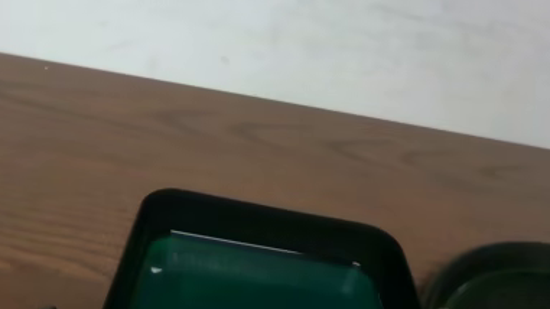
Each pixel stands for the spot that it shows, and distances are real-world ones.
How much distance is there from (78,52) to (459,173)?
48.2 cm

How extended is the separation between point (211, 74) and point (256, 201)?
0.235m

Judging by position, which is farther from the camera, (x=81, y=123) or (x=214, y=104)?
(x=214, y=104)

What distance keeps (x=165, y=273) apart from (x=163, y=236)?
0.037m

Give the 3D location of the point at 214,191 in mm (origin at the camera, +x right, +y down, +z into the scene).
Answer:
(-56, 33, 422)

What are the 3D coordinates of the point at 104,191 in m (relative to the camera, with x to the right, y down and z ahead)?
(-0.143, 0.031, 0.384)

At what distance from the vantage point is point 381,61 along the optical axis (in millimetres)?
614

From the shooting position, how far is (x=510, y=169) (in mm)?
614

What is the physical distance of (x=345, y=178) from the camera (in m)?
0.498

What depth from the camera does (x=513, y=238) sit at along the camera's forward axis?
0.471m

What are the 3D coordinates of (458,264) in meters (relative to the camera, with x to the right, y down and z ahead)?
(0.148, 0.090, 0.387)

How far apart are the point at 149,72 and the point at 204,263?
32.9 centimetres

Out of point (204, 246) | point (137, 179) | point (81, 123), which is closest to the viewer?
point (204, 246)

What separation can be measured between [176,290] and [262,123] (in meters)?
0.289

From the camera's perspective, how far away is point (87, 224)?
1.132 ft

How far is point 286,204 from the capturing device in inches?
16.94

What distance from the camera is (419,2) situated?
1.907 ft

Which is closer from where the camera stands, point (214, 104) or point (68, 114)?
point (68, 114)

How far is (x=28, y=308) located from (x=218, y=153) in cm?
24.6

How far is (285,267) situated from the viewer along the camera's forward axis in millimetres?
351

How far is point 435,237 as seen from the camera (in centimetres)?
44.0

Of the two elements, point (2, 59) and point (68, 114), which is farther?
point (2, 59)

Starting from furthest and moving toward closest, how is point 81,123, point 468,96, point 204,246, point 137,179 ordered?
point 468,96 > point 81,123 > point 137,179 > point 204,246
